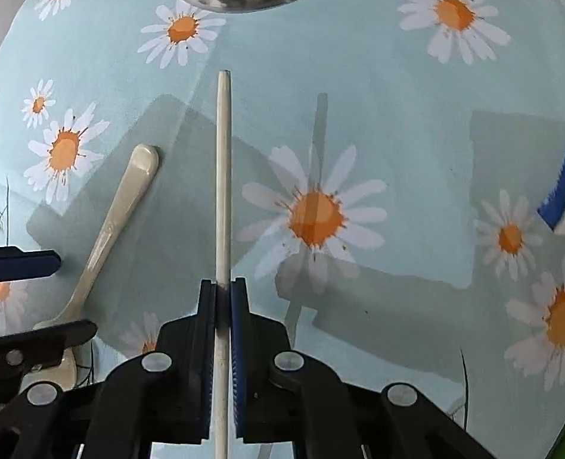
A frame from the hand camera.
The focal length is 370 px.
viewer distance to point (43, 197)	19.2 cm
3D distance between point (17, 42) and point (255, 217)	26.3 cm
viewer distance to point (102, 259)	17.6 cm
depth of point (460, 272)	14.6 cm
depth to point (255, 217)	16.6 cm
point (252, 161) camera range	16.9 cm
